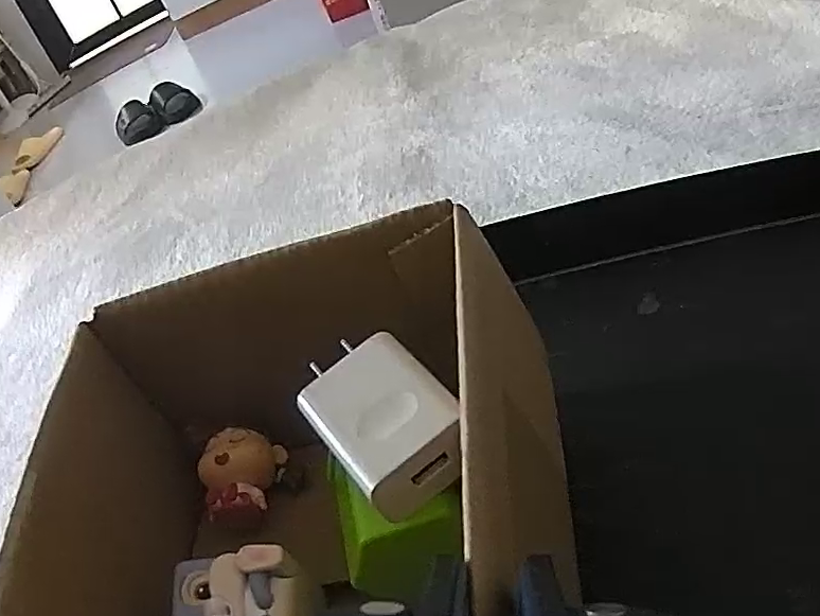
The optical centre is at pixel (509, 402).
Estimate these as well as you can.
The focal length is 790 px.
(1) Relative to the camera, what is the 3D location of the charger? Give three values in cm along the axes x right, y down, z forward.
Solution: [-3.1, 1.0, 21.7]
